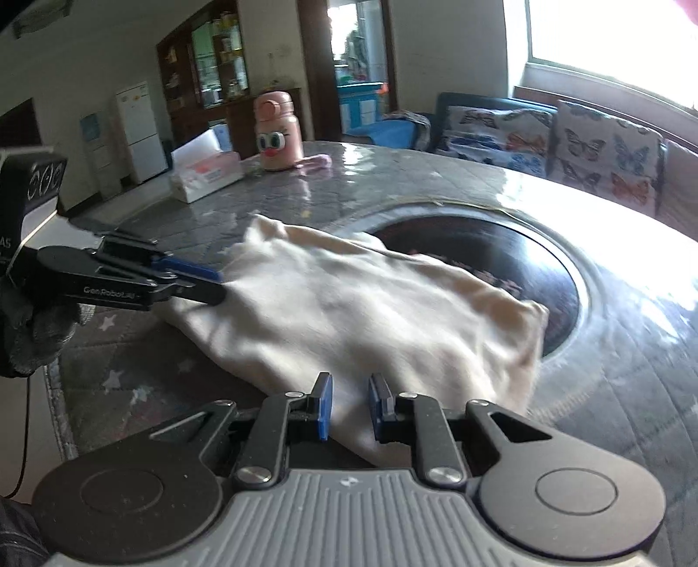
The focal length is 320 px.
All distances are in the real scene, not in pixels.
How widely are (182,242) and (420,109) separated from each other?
2041 millimetres

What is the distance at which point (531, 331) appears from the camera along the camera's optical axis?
0.623ft

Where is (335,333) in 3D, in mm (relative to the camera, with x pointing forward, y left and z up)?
(209, 8, -19)

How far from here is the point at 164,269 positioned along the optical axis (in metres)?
0.229

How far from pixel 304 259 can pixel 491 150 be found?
5.040ft

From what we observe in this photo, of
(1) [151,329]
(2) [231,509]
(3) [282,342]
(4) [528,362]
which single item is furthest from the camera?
(1) [151,329]

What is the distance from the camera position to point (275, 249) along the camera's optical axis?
29.4 centimetres

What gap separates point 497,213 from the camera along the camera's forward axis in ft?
1.221

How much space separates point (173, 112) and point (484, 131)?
4193 millimetres

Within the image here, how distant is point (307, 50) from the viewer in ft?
6.656

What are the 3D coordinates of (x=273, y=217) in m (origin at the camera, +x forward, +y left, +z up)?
(0.408, 0.098, 0.114)

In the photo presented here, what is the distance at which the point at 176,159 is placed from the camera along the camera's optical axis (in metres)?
0.476

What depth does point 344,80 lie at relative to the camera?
10.193 ft

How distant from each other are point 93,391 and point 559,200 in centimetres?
61.6

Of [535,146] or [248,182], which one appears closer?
[248,182]

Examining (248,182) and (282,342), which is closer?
(282,342)

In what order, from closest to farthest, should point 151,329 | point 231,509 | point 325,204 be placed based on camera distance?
point 231,509
point 151,329
point 325,204

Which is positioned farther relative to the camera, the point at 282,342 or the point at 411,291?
the point at 411,291

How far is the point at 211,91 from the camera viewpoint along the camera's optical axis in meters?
3.502

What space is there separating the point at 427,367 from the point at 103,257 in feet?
0.737

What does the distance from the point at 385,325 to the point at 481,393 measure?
0.075m

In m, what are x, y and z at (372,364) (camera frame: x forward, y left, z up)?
(0.185, -0.014, -0.035)

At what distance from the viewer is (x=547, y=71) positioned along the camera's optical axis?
155.3 cm
